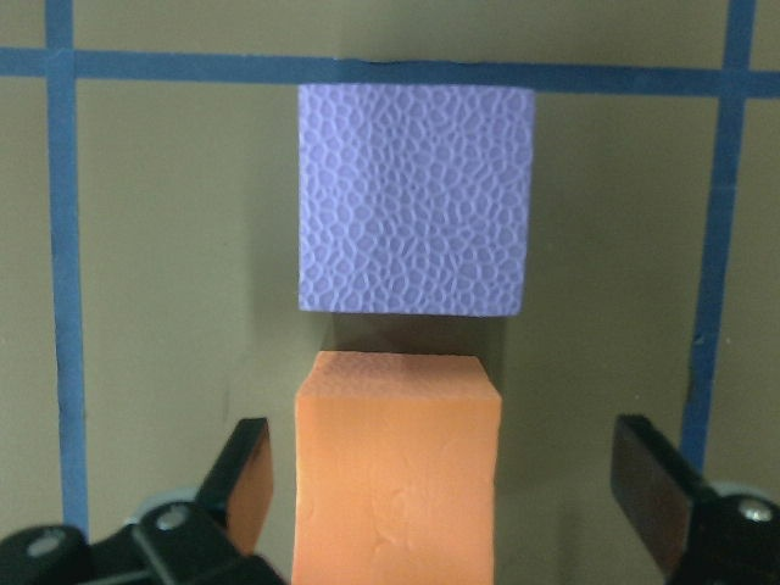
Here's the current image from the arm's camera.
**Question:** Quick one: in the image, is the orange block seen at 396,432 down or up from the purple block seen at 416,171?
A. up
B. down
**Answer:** B

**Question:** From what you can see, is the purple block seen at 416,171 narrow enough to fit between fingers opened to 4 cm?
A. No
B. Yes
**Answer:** A

